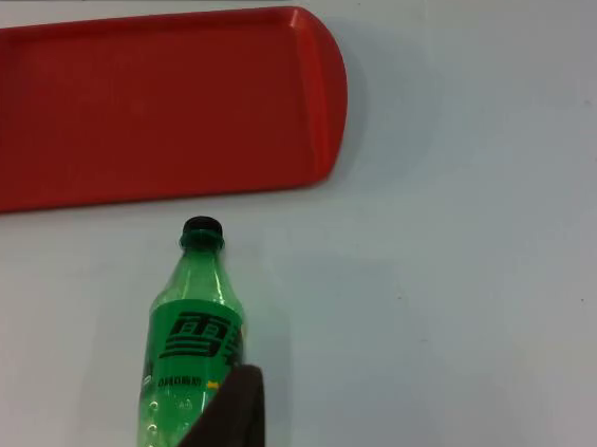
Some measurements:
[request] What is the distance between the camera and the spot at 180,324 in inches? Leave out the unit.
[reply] 14.9
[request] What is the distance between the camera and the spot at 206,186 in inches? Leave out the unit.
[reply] 20.8
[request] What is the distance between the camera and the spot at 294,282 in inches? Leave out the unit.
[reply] 18.5
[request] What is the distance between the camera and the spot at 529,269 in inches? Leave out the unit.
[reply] 18.5
